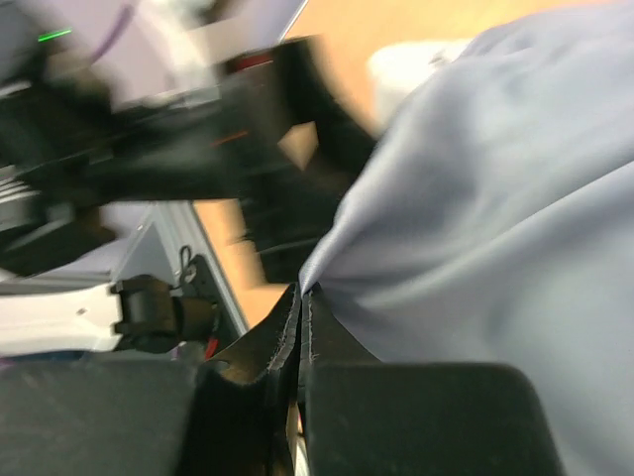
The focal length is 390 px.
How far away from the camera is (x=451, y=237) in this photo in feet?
0.616

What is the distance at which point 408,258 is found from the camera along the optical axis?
0.594 ft

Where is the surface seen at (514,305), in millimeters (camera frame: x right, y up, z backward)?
(94, -31, -186)

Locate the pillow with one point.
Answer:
(406, 64)

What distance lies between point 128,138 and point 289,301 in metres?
0.126

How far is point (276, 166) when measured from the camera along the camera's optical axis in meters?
0.164

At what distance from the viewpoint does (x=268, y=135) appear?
0.525 ft

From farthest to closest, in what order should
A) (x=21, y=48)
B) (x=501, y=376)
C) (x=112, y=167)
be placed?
(x=112, y=167), (x=21, y=48), (x=501, y=376)

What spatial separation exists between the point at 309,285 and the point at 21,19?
151 mm

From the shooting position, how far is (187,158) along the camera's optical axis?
18.0 centimetres

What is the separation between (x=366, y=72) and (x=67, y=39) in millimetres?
338

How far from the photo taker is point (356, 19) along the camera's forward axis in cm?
45.7

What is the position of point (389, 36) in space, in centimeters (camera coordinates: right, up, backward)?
(7.7, 22.1, -42.0)

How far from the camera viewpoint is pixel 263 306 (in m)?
0.503

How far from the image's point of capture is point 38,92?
156 millimetres

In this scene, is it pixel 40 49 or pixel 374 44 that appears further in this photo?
pixel 374 44

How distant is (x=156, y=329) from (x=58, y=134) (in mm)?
320

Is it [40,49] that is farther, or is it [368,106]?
[368,106]
